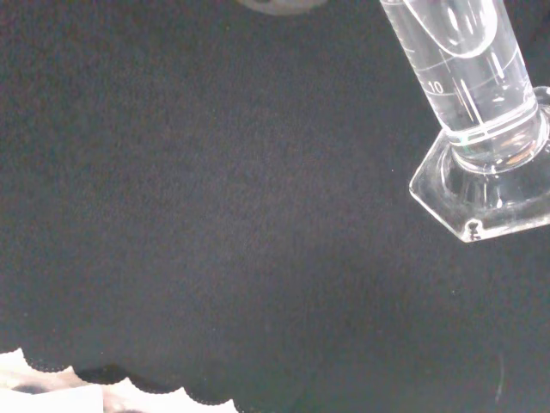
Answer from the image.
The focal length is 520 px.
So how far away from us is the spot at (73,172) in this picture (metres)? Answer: 0.283 metres.
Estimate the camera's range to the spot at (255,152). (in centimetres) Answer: 29.5 centimetres.
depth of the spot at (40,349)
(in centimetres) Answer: 33.1 centimetres.
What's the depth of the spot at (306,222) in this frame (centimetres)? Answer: 32.1 centimetres.
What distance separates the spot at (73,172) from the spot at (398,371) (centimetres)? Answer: 26.6 centimetres.
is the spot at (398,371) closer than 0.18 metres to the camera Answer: No.
